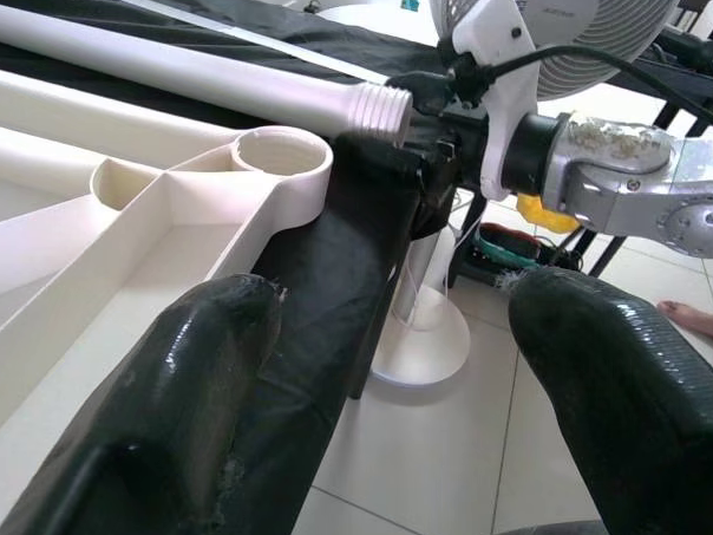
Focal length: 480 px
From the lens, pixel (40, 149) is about 23.1 cm away.
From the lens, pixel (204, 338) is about 7.0 cm away.
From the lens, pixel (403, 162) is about 29.9 cm away.
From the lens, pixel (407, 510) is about 86.8 cm away.
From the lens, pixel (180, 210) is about 23.2 cm away.
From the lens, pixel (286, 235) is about 25.8 cm away.
